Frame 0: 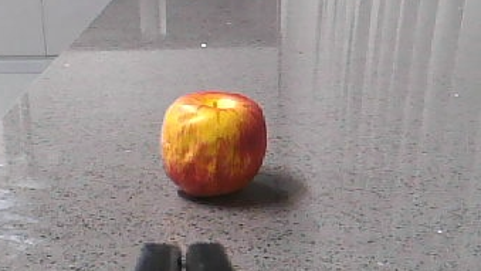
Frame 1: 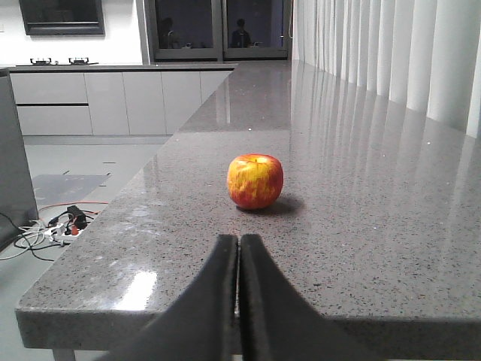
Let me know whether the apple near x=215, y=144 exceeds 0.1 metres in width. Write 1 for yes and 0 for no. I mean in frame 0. 0
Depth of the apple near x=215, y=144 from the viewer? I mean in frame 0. Roughly 0.437 metres.
